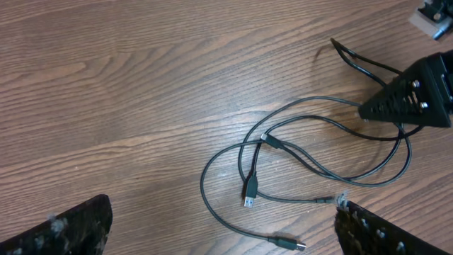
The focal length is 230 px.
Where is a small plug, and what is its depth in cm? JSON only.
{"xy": [252, 183], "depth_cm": 30.6}
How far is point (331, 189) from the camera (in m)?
0.327
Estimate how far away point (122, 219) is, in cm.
29.9
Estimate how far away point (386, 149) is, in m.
0.343
